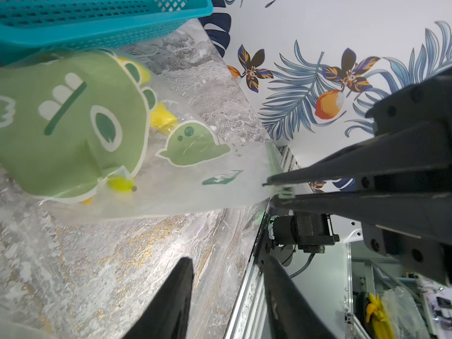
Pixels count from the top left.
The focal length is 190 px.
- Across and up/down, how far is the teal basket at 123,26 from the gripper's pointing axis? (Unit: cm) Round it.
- left 12 centimeters, up 12 centimeters
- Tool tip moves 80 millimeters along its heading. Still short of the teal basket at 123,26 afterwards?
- yep
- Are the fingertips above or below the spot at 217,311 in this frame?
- above
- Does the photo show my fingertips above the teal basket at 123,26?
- nope
